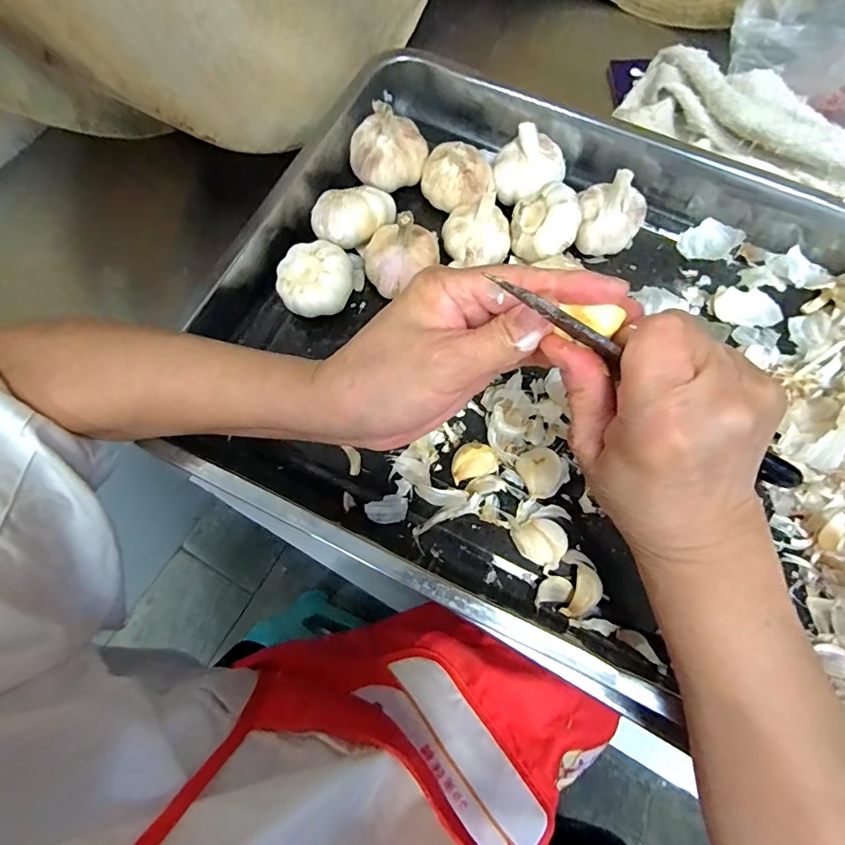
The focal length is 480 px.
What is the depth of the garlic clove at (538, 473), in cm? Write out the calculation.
Endpoints: (527, 450), (552, 496)
Actual span ≈ 3.6 cm
Span in pixels = sqrt((552 - 527)^2 + (496 - 450)^2) = 52 px
Depth = focal length * actual span / span in pixels = 480 * 3.6 / 52 = 33.2 cm
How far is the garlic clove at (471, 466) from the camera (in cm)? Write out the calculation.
Endpoints: (450, 471), (496, 456)
Actual span ≈ 3.4 cm
Span in pixels = sqrt((496 - 450)^2 + (471 - 456)^2) = 48 px
Depth = focal length * actual span / span in pixels = 480 * 3.4 / 48 = 34.0 cm
